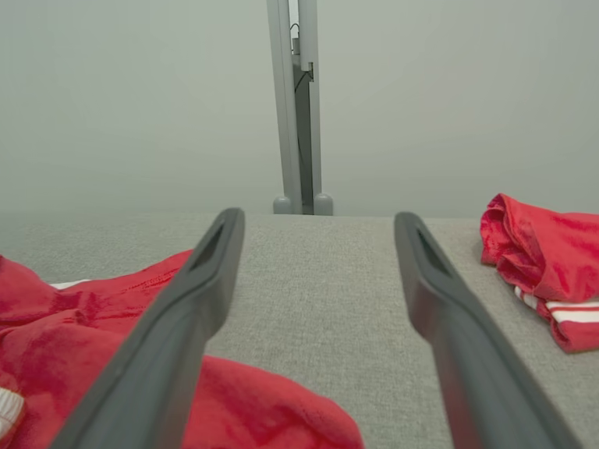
(1) Depth of the spot at pixel (567,94) minus depth of the spot at pixel (310,348) in cm?
Solution: 39.4 cm, approximately.
(2) So how far away from us is the spot at pixel (207,145) in this picture in cm?
Solution: It's 78.9 cm away.
(3) Quick one: depth of the spot at pixel (209,33) in cm?
Solution: I'd say 69.3 cm.
(4) how far is the spot at pixel (538,123) from the spot at pixel (464,125) in real life
Answer in cm.
Solution: They're about 13.5 cm apart.
(5) Any idea how far the spot at pixel (310,348) is from the spot at pixel (366,67) in cm?
Solution: They're about 57.7 cm apart.
